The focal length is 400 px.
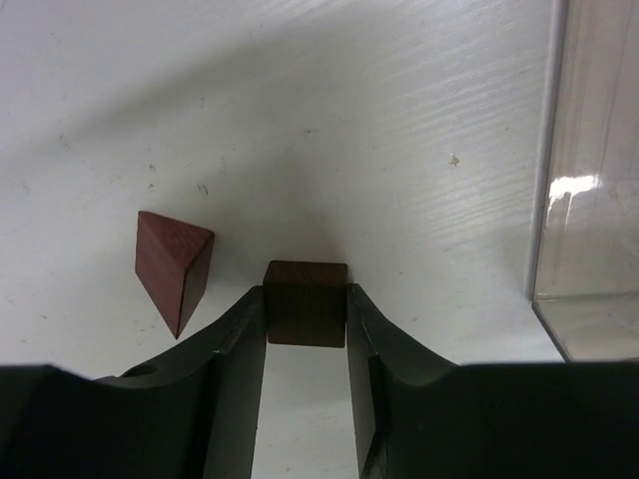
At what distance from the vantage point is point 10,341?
0.585 ft

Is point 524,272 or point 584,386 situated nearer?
point 584,386

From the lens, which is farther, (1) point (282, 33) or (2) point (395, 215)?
(2) point (395, 215)

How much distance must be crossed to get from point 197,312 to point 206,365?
0.301 feet

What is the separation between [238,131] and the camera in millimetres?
126

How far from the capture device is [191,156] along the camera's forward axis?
131 mm

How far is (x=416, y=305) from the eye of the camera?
0.501 ft

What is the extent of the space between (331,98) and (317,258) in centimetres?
5.7

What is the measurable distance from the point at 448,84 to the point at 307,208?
5.9 cm

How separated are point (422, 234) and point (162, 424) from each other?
10.6 centimetres

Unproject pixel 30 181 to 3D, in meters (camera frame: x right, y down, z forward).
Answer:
(-0.104, -0.022, 0.139)

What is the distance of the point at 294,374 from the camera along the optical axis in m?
0.175

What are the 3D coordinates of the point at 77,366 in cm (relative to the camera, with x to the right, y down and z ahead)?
(-11.4, 5.8, 18.3)

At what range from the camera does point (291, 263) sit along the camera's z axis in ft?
0.478

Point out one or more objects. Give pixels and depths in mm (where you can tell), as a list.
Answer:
- clear container (589, 200)
- white table (348, 100): 119 mm
- wedge (175, 268): 129 mm
- cube (306, 303): 139 mm

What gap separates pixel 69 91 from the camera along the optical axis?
12.4cm

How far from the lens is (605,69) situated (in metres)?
0.110

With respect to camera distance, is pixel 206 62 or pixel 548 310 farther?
pixel 548 310
